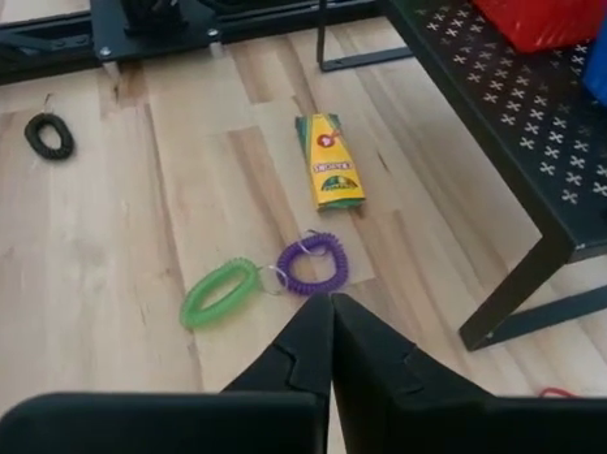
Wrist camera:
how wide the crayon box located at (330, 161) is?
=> 37 millimetres
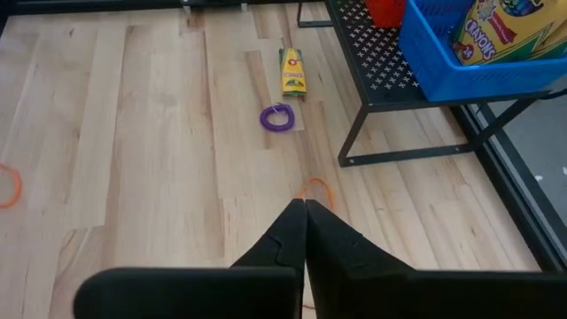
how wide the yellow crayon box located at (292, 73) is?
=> 38 millimetres
